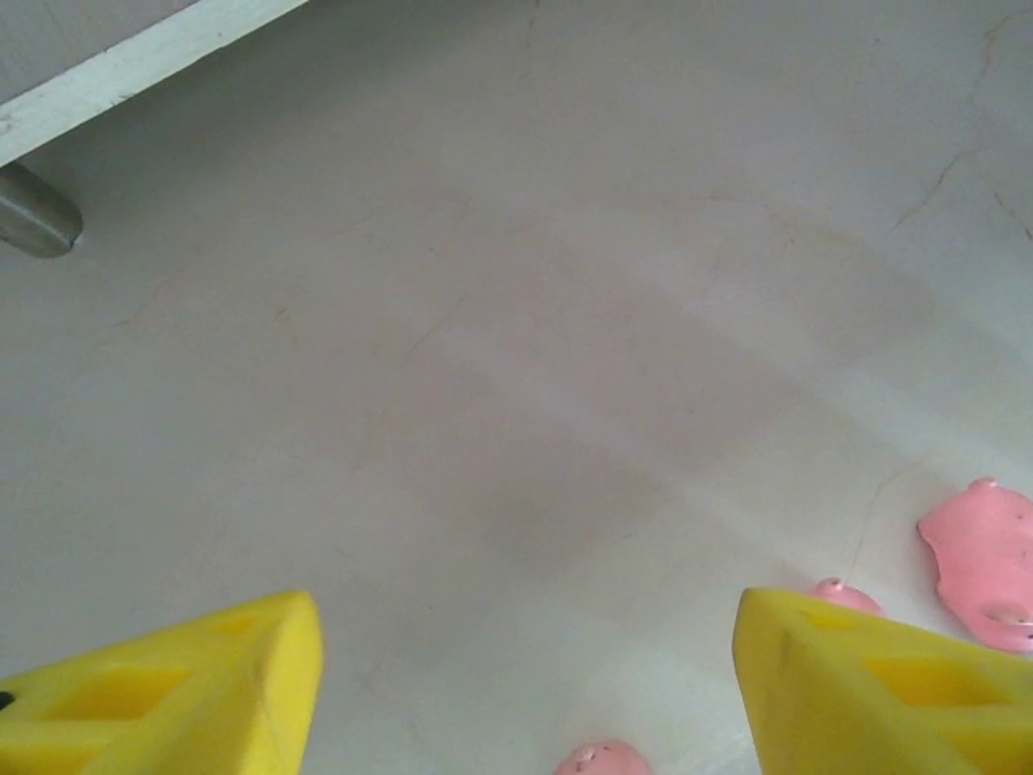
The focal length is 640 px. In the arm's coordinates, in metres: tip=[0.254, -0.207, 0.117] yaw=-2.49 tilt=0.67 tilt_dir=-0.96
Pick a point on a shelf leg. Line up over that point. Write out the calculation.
Shelf leg: pixel (33, 210)
Spot straight below the gripper: (517, 574)
Error right in the picture: about -0.150 m
Error up in the picture: about 0.110 m
Picture right, in the arm's axes = (cos(yaw), sin(yaw)) = (cos(-2.49), sin(-2.49)) = (-0.795, -0.606)
Picture up, in the arm's axes = (-sin(yaw), cos(yaw)) = (0.606, -0.795)
Move = error right * picture right + error up * picture up = -0.150 * (-0.795, -0.606) + 0.110 * (0.606, -0.795) = (0.186, 0.003) m
Goal = tip + move = (0.254, -0.207) + (0.186, 0.003) = (0.440, -0.204) m
Distance to move = sqrt(0.186^2 + 0.003^2) = 0.186 m
Lined up before the move (within 0.02 m)? 0.186 >= 0.02, so no
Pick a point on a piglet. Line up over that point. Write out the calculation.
Piglet: pixel (985, 565)
Spot straight below the gripper: (517, 574)
Error right in the picture: about 0.127 m
Error up in the picture: about 0.001 m
Picture right, in the arm's axes = (cos(yaw), sin(yaw)) = (cos(-2.49), sin(-2.49)) = (-0.795, -0.606)
Picture up, in the arm's axes = (-sin(yaw), cos(yaw)) = (0.606, -0.795)
Move = error right * picture right + error up * picture up = 0.127 * (-0.795, -0.606) + 0.001 * (0.606, -0.795) = (-0.100, -0.078) m
Goal = tip + move = (0.254, -0.207) + (-0.100, -0.078) = (0.154, -0.285) m
Distance to move = sqrt((-0.100)^2 + (-0.078)^2) = 0.127 m
Lined up before the move (within 0.02 m)? 0.127 >= 0.02, so no
